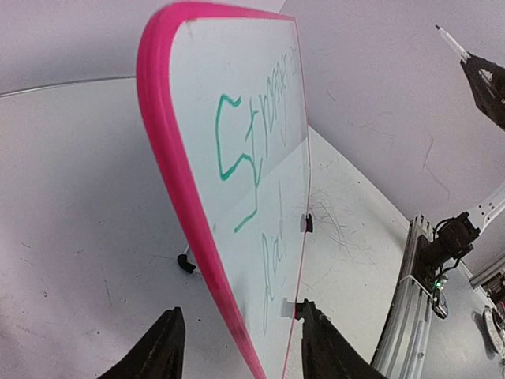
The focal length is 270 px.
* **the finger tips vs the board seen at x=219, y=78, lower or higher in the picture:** lower
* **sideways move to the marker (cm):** 22.4 right
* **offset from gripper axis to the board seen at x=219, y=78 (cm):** 0.9 left, 8.3 up
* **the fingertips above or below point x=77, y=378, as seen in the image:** above
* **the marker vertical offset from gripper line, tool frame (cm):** 13.1 up
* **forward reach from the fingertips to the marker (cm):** 17.7
